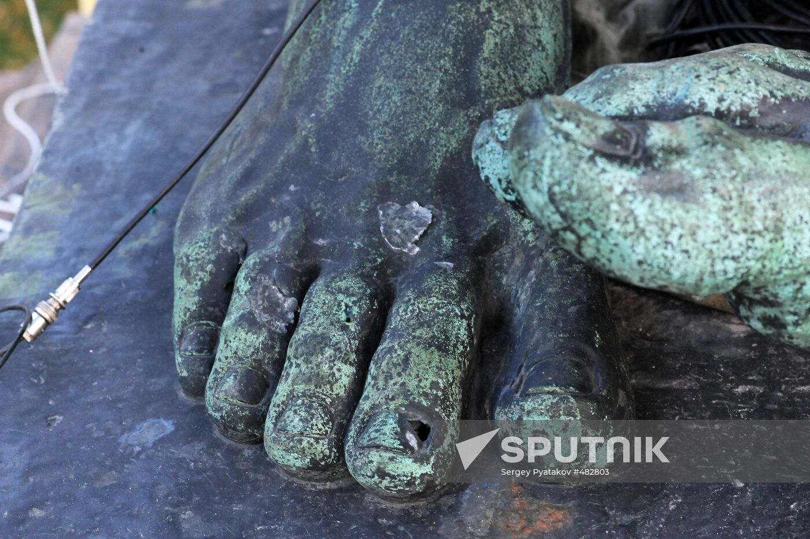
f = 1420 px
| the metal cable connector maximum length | 5.2 centimetres. |
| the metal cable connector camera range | 75.7 centimetres. |
